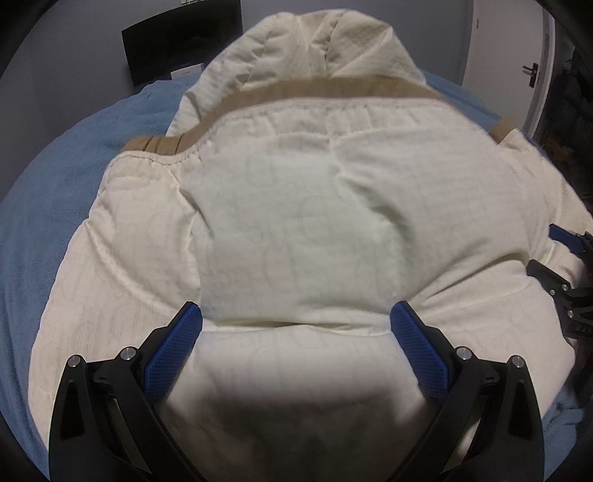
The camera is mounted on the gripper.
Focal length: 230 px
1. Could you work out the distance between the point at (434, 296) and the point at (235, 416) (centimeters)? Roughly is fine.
11
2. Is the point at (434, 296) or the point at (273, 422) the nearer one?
point at (273, 422)
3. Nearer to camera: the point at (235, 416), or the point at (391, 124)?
point at (235, 416)
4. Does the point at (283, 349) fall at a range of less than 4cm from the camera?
No
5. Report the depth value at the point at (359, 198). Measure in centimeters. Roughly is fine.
11
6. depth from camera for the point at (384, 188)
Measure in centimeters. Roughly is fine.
11
